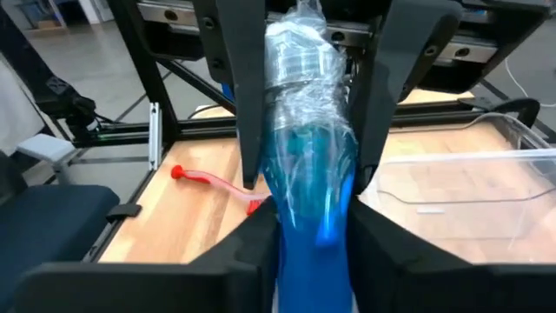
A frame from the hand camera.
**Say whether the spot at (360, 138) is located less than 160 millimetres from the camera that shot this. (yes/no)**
Yes.

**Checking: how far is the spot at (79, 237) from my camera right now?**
86.2 centimetres.

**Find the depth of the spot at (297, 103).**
9.6 centimetres.

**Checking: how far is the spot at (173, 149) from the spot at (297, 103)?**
62.7 centimetres.

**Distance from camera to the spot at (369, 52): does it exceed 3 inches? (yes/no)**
Yes.

